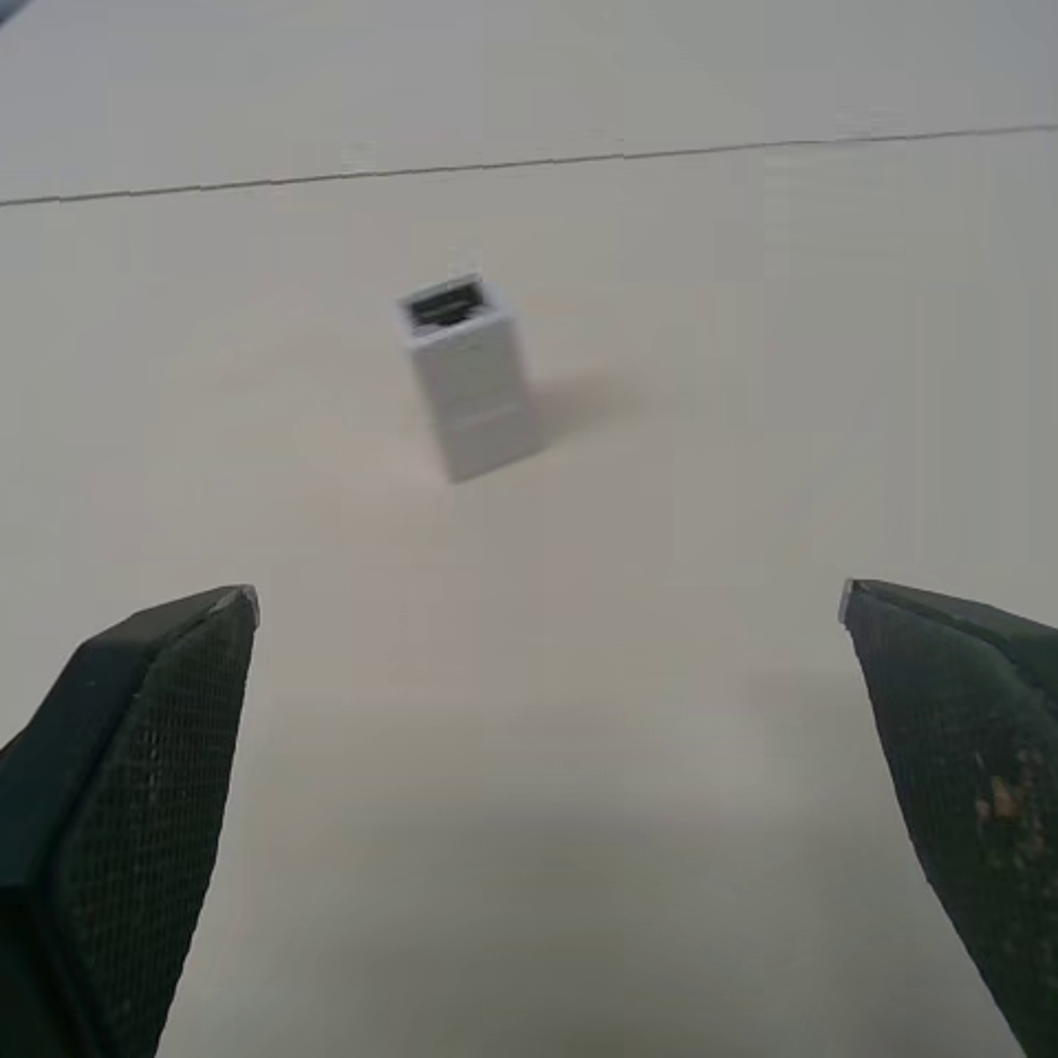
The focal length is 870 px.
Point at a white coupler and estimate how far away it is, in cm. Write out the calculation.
Location: (468, 375)
Opposite edges: (443, 285), (503, 465)
Apparent span = √((503 − 443)² + (465 − 285)²) = 190 px
Physical span ≈ 3.6 cm
Distance = focal length × physical span ÷ apparent span = 870 × 3.6 ÷ 190 = 16.5 cm
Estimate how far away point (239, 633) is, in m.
0.096
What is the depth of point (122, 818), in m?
0.064
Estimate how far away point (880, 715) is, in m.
0.092
